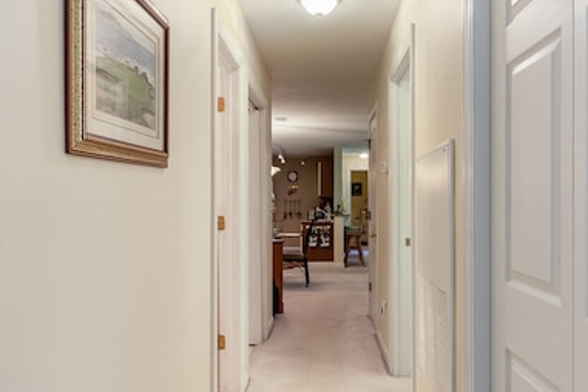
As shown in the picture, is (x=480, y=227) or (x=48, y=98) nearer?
(x=48, y=98)

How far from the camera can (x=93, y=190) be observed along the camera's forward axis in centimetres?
123

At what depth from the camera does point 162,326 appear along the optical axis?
1.72m

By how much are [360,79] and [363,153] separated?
661 centimetres

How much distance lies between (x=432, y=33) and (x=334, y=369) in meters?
2.46

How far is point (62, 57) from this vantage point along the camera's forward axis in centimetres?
107

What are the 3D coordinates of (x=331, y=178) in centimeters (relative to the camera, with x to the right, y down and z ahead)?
(95, -45, 1331)

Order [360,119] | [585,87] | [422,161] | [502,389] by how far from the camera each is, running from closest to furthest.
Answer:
[585,87] → [502,389] → [422,161] → [360,119]

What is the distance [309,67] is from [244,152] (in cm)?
150

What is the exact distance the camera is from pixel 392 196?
362 centimetres

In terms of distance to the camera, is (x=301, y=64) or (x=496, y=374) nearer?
(x=496, y=374)

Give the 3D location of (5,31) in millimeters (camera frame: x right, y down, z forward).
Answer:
(-475, -271, 890)

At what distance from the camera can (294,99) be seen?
5.94 m

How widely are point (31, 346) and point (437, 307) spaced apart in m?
1.50

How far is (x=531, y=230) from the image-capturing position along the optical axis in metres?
1.22

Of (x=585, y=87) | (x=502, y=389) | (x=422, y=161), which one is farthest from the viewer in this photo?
(x=422, y=161)

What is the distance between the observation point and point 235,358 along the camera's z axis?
3202 millimetres

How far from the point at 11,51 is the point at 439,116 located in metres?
1.53

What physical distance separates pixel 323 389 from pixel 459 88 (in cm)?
228

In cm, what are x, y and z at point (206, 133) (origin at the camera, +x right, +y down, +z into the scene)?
(-38, -27, 233)

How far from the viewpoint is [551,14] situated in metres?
1.10

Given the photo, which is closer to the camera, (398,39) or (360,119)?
(398,39)

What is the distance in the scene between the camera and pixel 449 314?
1809 millimetres
